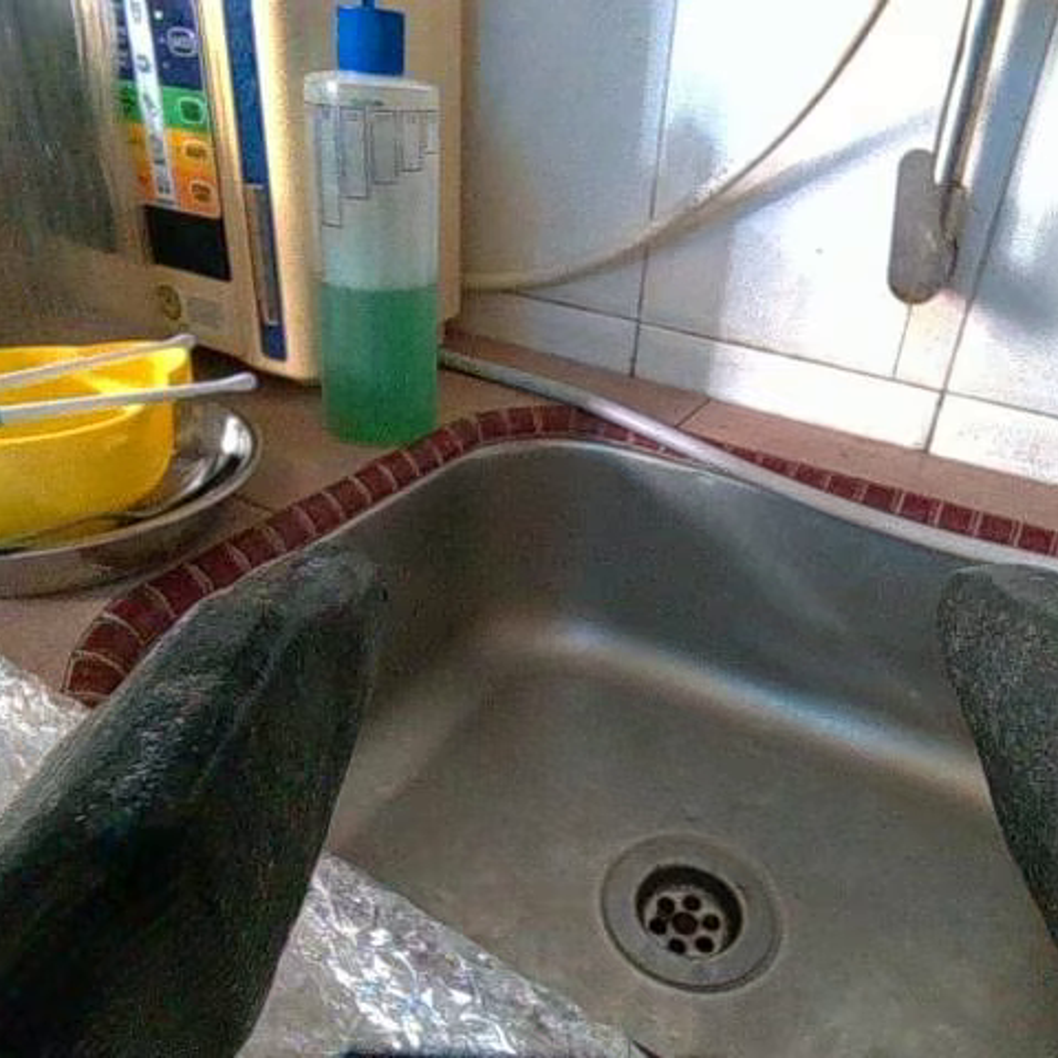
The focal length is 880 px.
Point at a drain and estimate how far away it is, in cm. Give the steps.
Location: (686, 909)
Edge pixels: (608, 873), (770, 954)
Apparent span = sqrt((770 - 608)^2 + (954 - 873)^2) = 181 px
Actual span ≈ 8.5 cm
Depth = focal length * actual span / apparent span = 880 * 8.5 / 181 = 41.3 cm
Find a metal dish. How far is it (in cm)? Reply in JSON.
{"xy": [217, 441], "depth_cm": 38.8}
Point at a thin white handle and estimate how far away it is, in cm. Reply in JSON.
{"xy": [9, 380], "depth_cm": 34.9}
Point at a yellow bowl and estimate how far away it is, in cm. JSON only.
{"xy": [36, 474], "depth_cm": 31.5}
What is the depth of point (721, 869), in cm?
45.1
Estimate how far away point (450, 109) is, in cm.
53.7
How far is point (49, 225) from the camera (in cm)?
45.3
